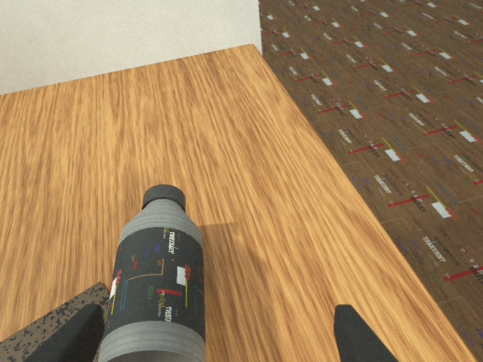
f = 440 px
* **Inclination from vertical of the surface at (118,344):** 68°
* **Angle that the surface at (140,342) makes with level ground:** 1°
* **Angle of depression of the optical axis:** 40°
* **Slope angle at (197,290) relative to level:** 69°
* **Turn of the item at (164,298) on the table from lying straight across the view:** 85°
